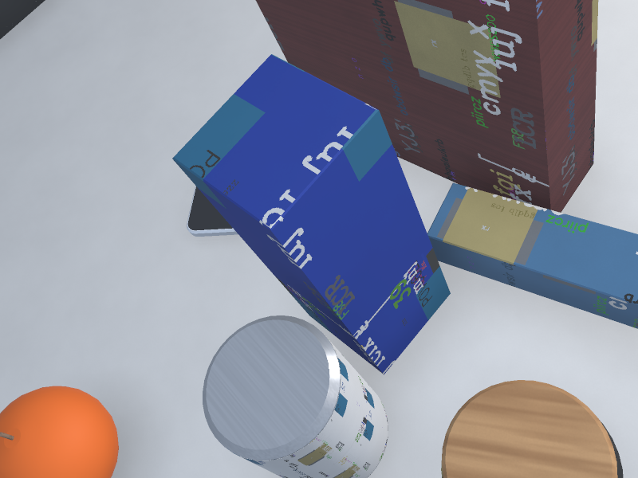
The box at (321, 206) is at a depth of 29.8 cm.
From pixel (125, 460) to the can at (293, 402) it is 19.6 cm.
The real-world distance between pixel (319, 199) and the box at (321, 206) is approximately 0.5 cm.
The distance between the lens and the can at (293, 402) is 33.5 cm.
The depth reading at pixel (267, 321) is 36.0 cm.
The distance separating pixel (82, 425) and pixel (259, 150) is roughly 23.2 cm.
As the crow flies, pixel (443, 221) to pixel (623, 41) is 20.4 cm.
